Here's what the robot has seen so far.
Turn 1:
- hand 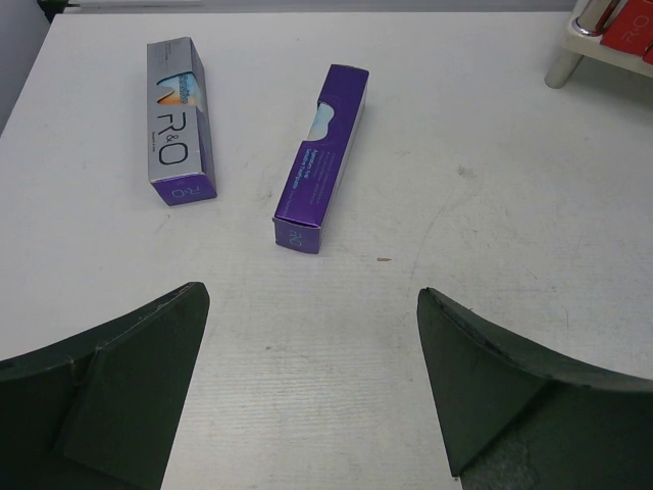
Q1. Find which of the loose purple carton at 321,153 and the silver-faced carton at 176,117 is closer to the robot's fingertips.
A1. The loose purple carton is the closer one.

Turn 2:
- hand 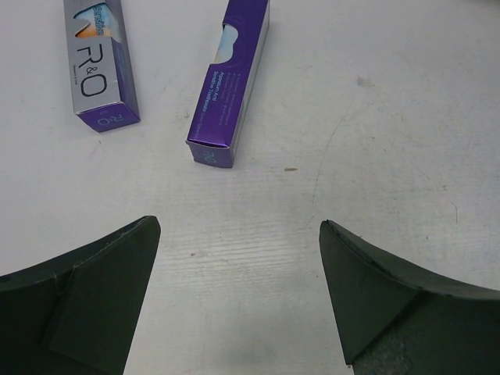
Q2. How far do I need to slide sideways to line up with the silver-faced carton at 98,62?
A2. Probably 148 millimetres left.

